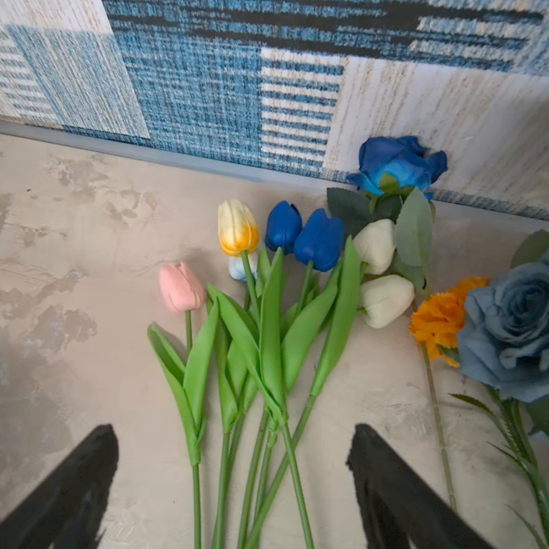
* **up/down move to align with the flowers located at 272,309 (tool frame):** 0.04m down
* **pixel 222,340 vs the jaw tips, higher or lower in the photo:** higher
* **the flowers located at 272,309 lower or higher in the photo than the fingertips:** higher
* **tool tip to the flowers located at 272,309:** 0.14m
